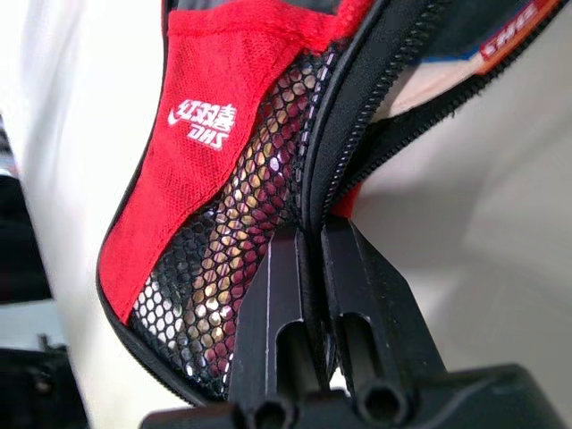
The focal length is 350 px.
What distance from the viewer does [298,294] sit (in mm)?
68

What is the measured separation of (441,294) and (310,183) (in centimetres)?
4.3

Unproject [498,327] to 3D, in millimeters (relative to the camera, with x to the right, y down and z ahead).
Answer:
(51, 27, 83)

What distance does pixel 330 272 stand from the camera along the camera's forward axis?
0.07 metres

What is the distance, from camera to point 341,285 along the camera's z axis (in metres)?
0.07

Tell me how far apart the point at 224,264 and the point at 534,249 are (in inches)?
3.13

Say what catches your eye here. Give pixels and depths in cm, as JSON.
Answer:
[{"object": "table tennis paddle", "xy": [500, 44], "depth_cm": 7.7}]

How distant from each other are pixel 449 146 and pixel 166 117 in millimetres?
101

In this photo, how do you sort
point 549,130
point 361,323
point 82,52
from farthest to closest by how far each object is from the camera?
point 82,52 > point 549,130 > point 361,323

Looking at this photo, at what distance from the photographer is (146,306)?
0.12 m

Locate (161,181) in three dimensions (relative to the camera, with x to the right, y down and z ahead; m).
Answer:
(-0.045, -0.012, 0.133)

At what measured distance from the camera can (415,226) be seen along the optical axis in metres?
0.09

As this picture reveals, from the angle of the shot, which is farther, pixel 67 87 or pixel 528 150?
pixel 67 87

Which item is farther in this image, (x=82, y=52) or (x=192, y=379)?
(x=82, y=52)

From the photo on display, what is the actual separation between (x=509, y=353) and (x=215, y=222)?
0.09 metres

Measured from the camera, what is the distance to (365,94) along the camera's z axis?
79mm

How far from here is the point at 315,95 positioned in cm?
8.6

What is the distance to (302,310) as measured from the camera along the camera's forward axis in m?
0.07
